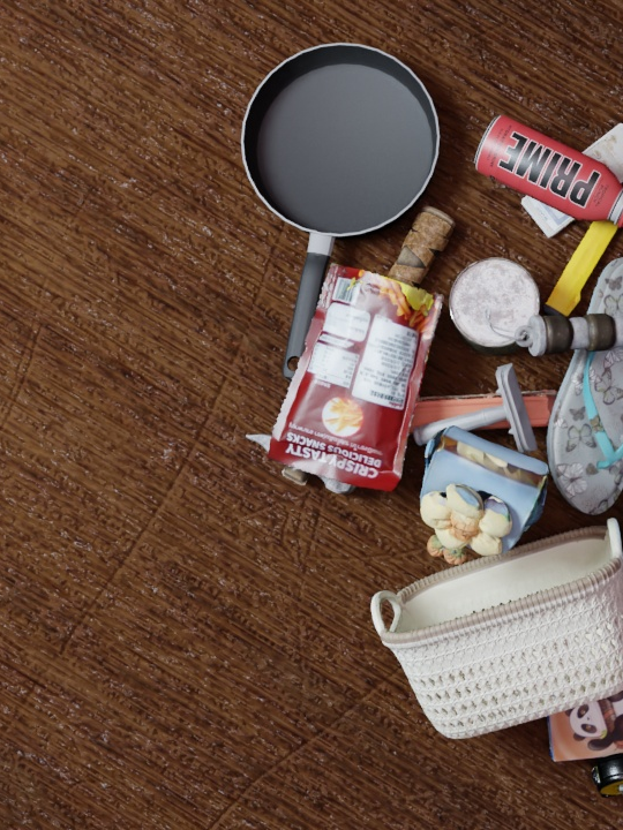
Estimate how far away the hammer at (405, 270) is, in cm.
109.8
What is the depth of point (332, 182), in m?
1.075
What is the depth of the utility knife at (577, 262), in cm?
111.1
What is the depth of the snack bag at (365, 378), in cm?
104.3
